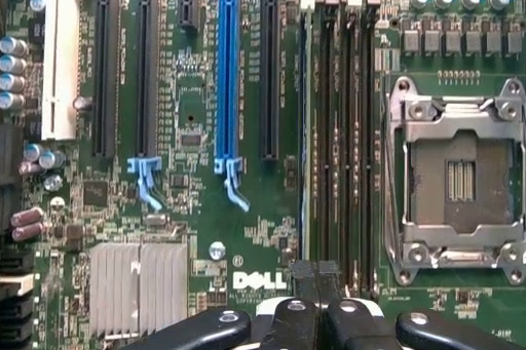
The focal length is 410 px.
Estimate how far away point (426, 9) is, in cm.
20.7
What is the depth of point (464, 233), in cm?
19.9
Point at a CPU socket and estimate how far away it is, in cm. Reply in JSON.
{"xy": [460, 179], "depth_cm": 20.1}
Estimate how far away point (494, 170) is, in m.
0.20
